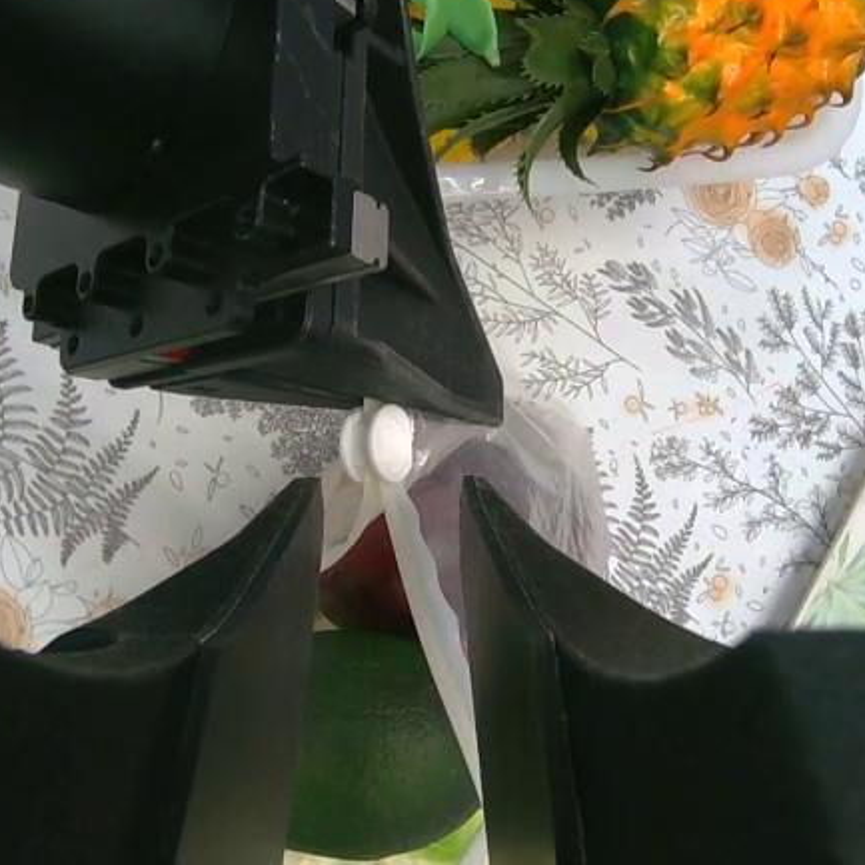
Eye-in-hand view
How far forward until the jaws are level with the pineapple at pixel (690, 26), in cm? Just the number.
15.8
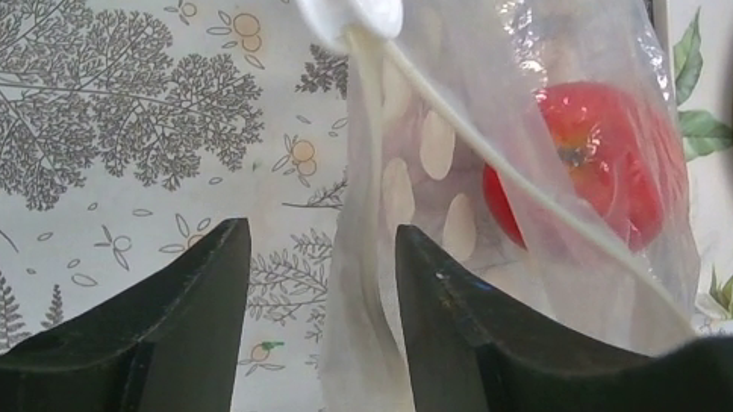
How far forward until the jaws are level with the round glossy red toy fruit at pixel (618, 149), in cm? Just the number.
7.9
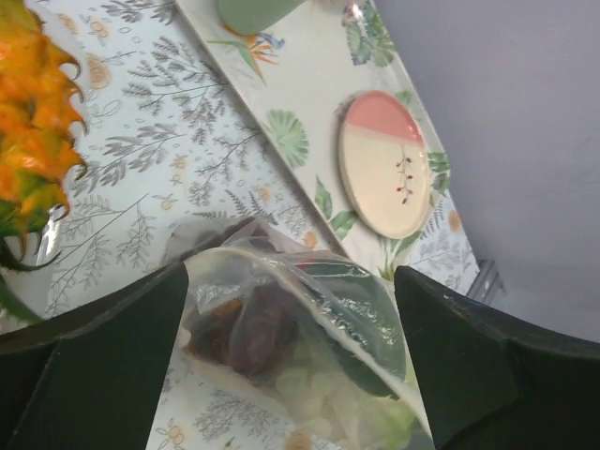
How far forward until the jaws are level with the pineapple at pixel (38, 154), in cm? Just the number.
2.4
